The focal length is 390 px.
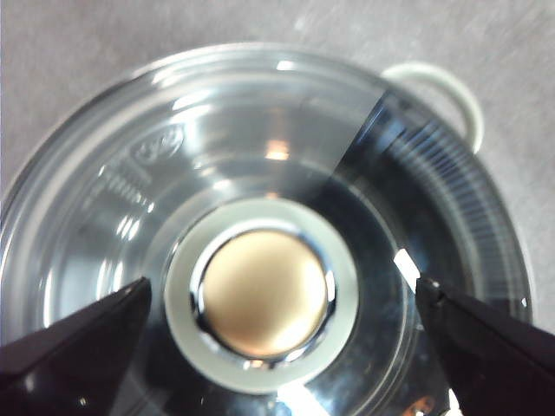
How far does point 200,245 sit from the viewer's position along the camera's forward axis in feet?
0.449

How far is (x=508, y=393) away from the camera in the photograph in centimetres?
8.8

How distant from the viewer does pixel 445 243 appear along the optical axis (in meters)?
0.210

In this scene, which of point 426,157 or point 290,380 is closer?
point 290,380

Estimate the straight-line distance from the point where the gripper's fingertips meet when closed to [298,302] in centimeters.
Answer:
0.5

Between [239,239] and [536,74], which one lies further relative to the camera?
[536,74]

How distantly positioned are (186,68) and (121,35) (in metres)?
0.195

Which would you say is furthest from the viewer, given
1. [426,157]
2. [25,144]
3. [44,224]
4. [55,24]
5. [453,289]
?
[55,24]

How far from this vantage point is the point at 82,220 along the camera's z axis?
0.650 ft

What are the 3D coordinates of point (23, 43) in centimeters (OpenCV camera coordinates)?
(-22.6, -14.3, 34.2)

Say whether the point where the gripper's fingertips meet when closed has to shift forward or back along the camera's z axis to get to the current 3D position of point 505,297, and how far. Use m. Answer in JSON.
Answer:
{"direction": "forward", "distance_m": 0.063}

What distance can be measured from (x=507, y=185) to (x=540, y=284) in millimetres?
86

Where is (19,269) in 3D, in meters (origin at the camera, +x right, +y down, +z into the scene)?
(-0.117, 0.027, 0.175)

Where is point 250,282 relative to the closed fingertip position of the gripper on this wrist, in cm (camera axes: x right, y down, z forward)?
(-1.2, -0.6, 0.4)

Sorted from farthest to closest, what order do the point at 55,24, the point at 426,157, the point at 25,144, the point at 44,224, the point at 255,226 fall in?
the point at 55,24 > the point at 25,144 > the point at 426,157 > the point at 44,224 > the point at 255,226

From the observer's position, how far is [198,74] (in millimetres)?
201

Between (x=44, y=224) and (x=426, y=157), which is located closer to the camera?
(x=44, y=224)

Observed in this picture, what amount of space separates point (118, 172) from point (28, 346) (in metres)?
0.132

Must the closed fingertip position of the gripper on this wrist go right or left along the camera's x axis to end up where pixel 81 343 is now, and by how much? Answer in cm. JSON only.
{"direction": "left", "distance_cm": 4.8}

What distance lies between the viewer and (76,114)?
0.618ft

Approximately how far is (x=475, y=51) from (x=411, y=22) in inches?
2.54

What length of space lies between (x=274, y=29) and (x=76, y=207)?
0.249 meters

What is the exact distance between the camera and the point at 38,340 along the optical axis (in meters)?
0.089

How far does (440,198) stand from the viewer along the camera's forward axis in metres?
0.209

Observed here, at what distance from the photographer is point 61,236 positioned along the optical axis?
0.622ft

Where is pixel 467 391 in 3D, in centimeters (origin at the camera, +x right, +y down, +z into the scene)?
(4.8, 4.8, 10.3)

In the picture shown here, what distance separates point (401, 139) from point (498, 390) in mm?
150
